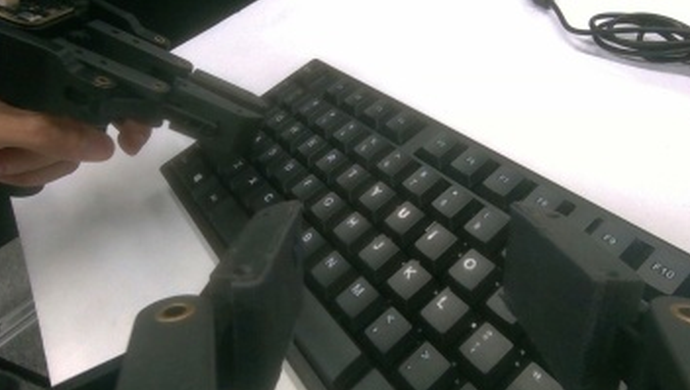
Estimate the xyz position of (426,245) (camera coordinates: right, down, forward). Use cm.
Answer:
(3.3, 2.1, 17.0)

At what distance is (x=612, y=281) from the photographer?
0.216 feet

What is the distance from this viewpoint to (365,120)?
23.7 centimetres

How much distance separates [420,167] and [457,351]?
91 mm

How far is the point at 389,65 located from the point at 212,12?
28.2cm

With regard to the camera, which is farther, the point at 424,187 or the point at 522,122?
the point at 522,122

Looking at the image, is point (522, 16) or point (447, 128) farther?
point (522, 16)

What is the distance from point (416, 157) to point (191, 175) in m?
0.132

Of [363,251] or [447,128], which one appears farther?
[447,128]

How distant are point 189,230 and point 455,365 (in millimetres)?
170

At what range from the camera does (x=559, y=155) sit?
0.681 ft

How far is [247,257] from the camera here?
0.078 metres

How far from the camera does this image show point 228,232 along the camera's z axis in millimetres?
213

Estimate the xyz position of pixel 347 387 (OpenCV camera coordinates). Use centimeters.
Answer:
(0.1, 6.7, 14.7)

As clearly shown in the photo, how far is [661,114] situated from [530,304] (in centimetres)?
18.1

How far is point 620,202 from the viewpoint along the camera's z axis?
0.594ft

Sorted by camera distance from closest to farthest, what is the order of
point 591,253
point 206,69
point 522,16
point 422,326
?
point 591,253 → point 422,326 → point 522,16 → point 206,69

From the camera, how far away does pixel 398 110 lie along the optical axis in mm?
232

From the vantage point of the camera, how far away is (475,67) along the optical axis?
27.4cm

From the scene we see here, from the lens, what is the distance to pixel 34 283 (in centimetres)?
25.7

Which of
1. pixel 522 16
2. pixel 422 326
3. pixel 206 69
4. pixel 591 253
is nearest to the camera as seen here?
pixel 591 253

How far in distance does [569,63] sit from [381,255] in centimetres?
17.6

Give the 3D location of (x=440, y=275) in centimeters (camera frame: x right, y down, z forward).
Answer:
(3.7, 3.1, 16.4)
